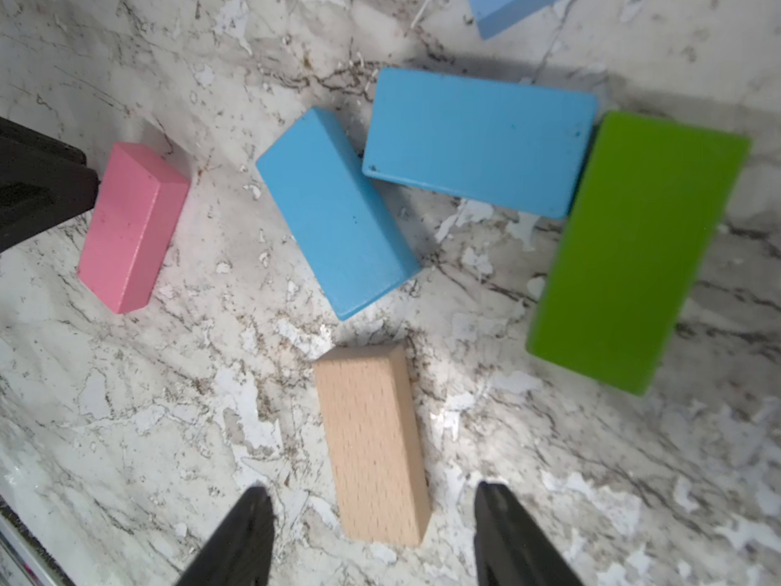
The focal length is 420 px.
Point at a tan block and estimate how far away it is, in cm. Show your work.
Position in the image: (363, 384)
Edge pixels: (357, 347), (389, 542)
Span in the image = sqrt((389 - 357)^2 + (542 - 347)^2) = 198 px
True span: about 6.2 cm
Depth = focal length * true span / span in the image = 420 * 6.2 / 198 = 13.2 cm
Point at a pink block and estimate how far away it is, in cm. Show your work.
Position in the image: (142, 188)
Edge pixels: (104, 302), (156, 152)
Span in the image = sqrt((156 - 104)^2 + (302 - 152)^2) = 159 px
True span: about 6.3 cm
Depth = focal length * true span / span in the image = 420 * 6.3 / 159 = 16.6 cm
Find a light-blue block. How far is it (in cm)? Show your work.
Position in the image: (351, 240)
Edge pixels: (287, 130), (381, 295)
Span in the image = sqrt((381 - 287)^2 + (295 - 130)^2) = 190 px
True span: about 5.7 cm
Depth = focal length * true span / span in the image = 420 * 5.7 / 190 = 12.6 cm
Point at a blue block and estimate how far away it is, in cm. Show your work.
Position in the image: (488, 141)
Edge pixels: (373, 116), (583, 158)
Span in the image = sqrt((583 - 373)^2 + (158 - 116)^2) = 214 px
True span: about 5.7 cm
Depth = focal length * true span / span in the image = 420 * 5.7 / 214 = 11.2 cm
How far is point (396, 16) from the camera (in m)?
0.13
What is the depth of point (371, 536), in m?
0.14
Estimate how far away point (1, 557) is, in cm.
27.3
